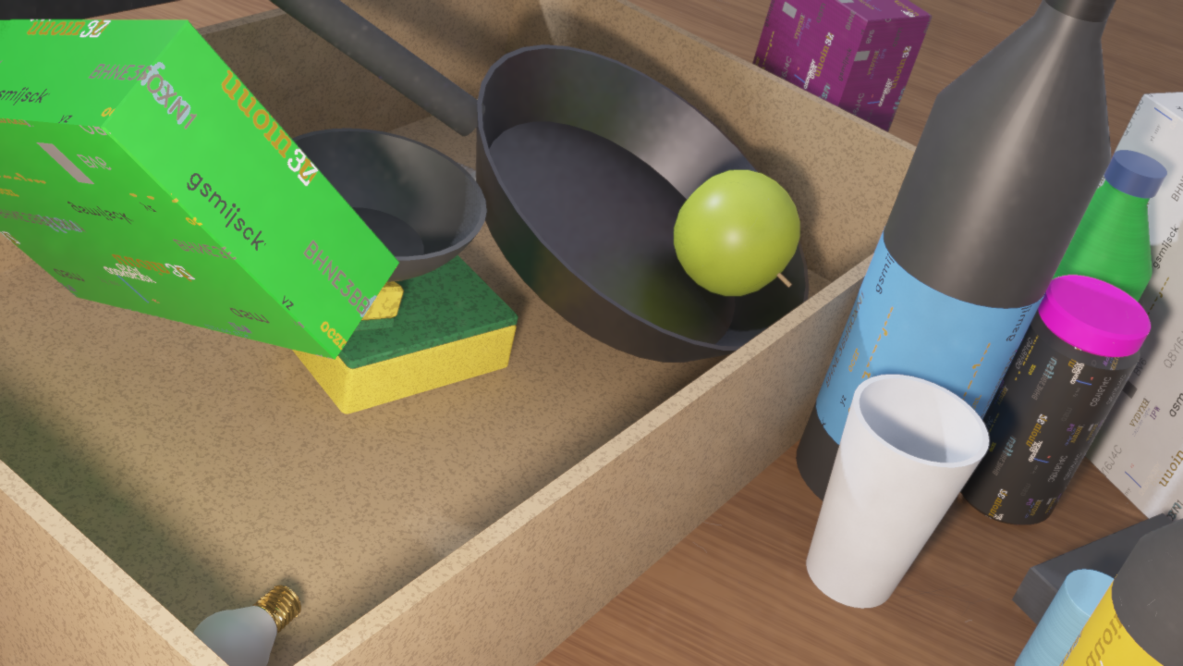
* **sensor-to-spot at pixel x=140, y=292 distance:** 631 millimeters
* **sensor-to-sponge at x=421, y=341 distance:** 730 millimeters
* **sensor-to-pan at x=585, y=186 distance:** 839 millimeters
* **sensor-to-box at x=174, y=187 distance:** 496 millimeters
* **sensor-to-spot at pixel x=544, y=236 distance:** 783 millimeters
